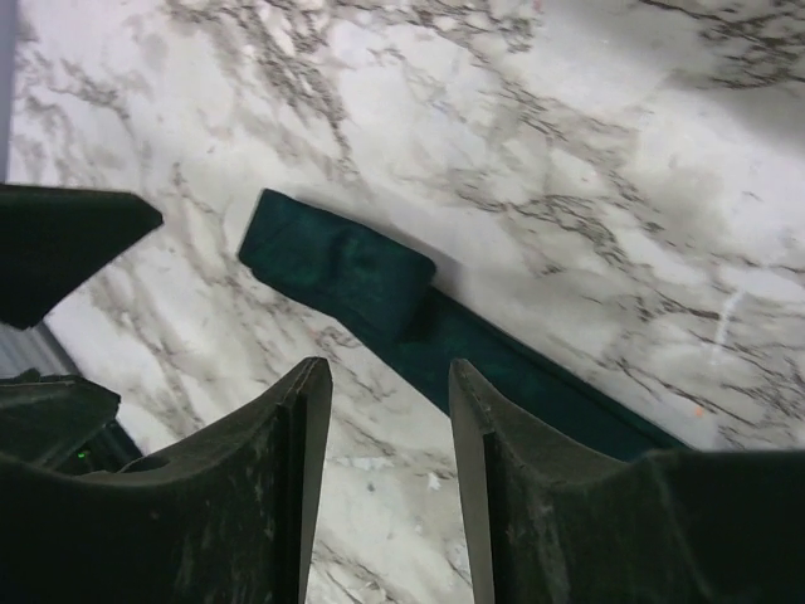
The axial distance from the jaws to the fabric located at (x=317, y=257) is 5.9 centimeters.
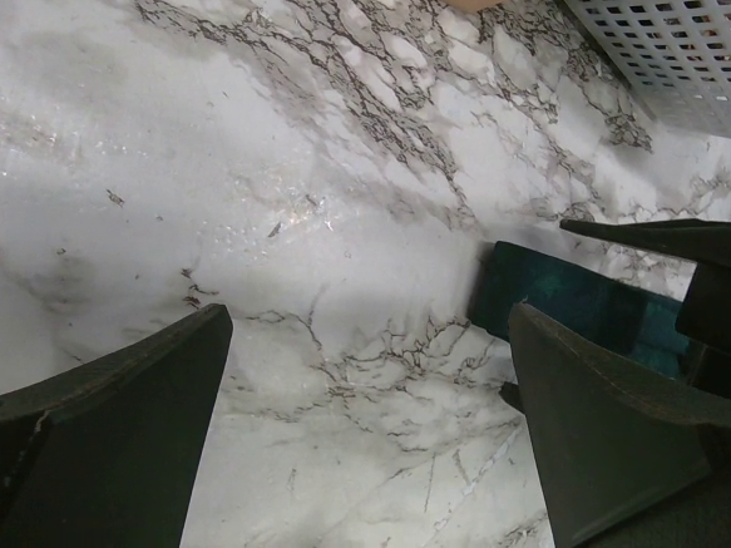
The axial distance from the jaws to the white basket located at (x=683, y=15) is 15.2 centimeters.
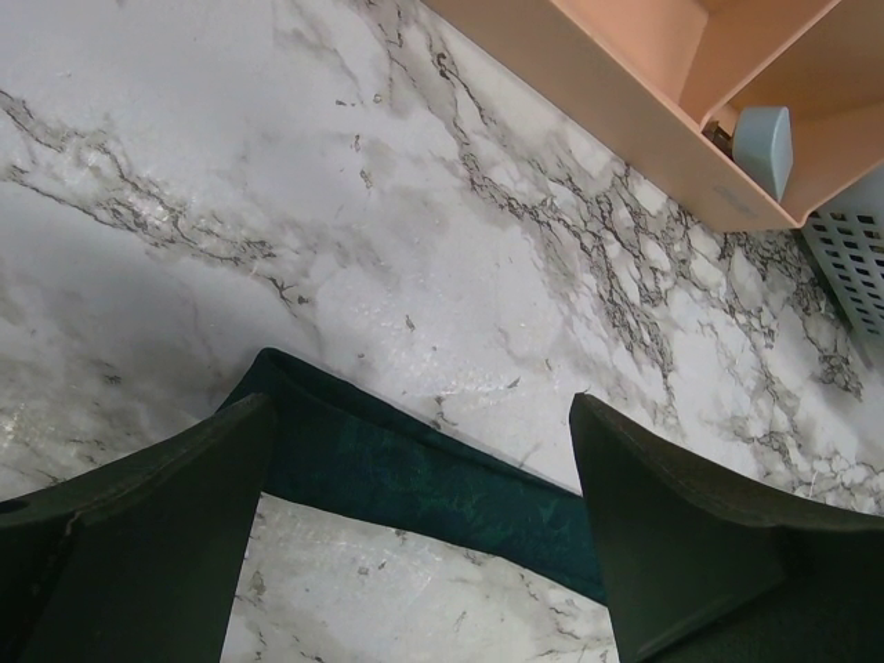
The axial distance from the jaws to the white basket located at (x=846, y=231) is 14.0 centimeters.
